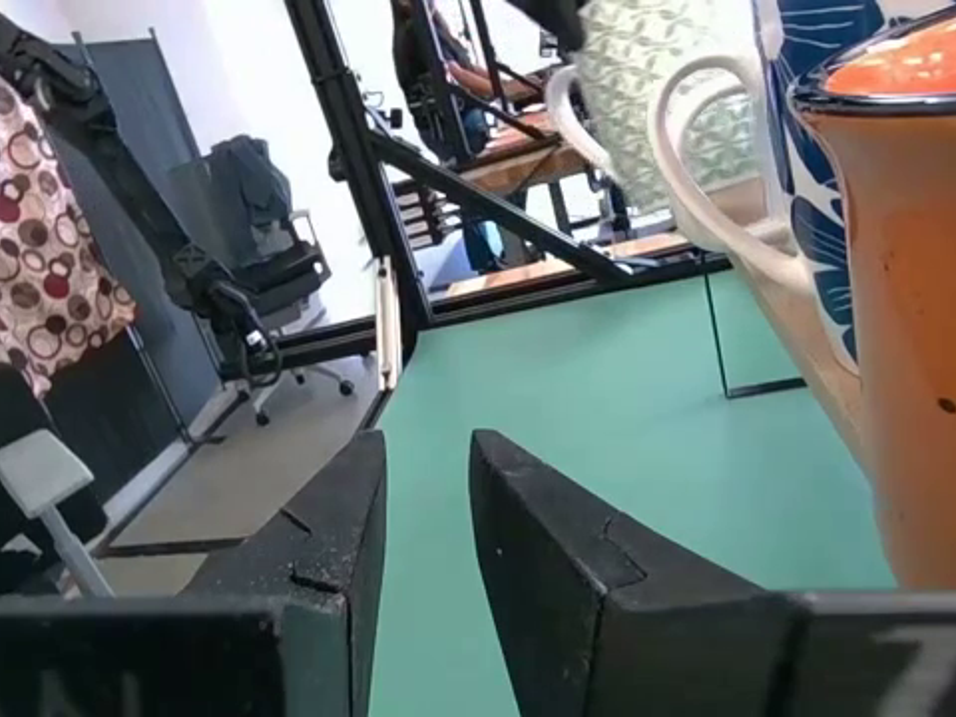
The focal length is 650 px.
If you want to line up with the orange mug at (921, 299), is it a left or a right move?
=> right
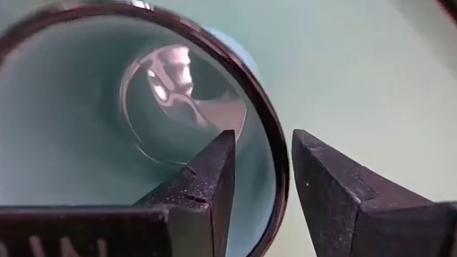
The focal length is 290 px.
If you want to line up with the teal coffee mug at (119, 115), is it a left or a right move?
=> left
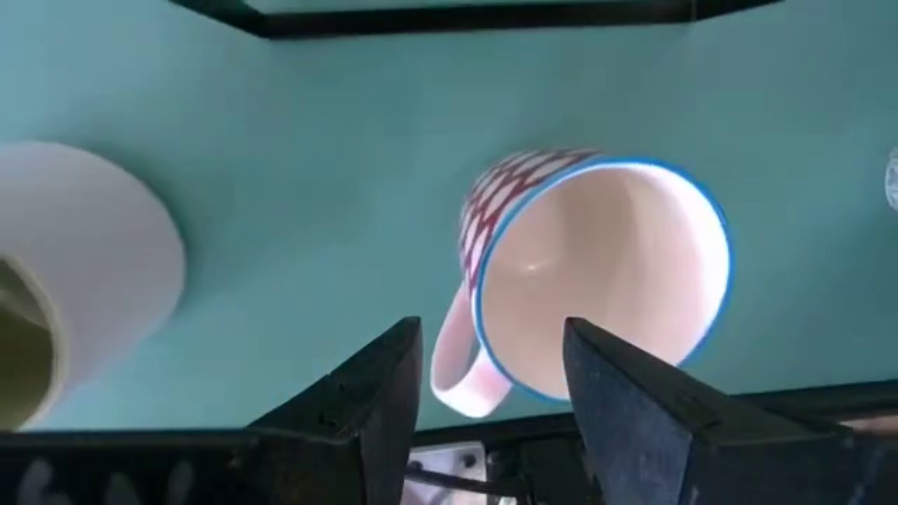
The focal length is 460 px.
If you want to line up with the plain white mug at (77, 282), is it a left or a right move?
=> left
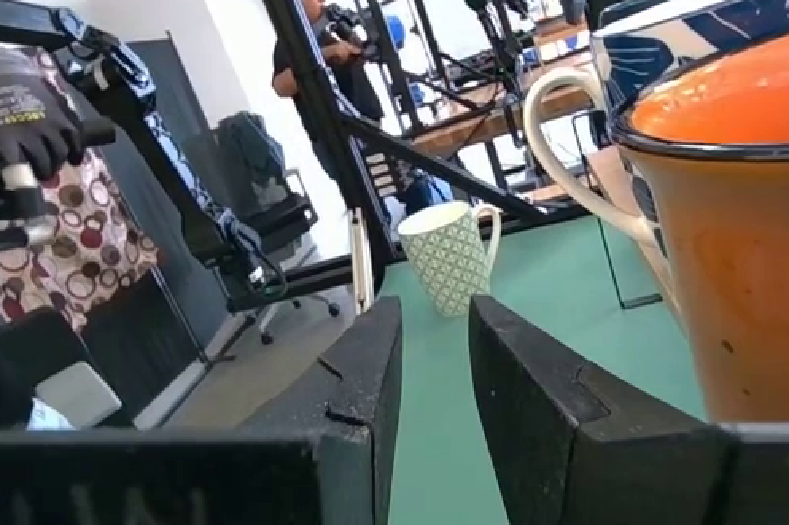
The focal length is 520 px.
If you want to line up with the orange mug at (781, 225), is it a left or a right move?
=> right
